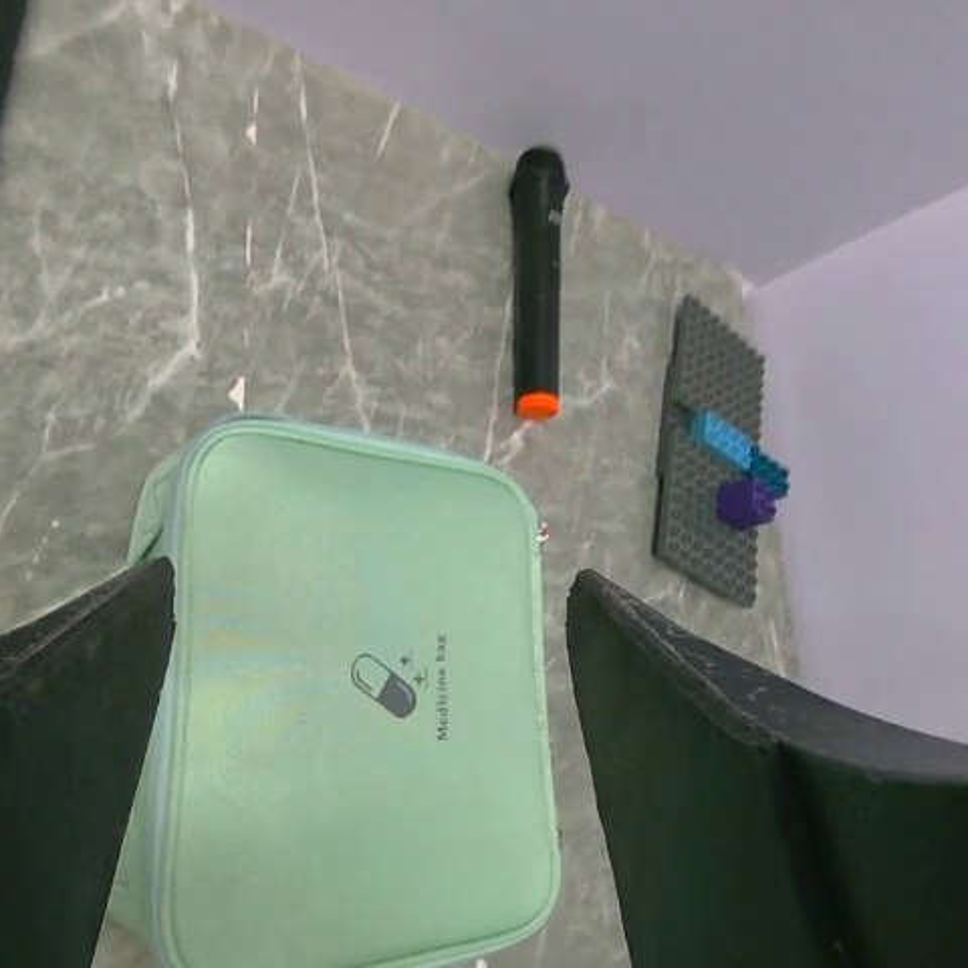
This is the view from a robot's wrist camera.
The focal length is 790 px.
hmm, the lid at [359, 807]... left of my hand or right?
I'm going with left.
What is the depth gap between the gripper fingertips and the lid at [359, 807], along the approach direction only? [centimeters]
About 3.3 centimetres along the axis.
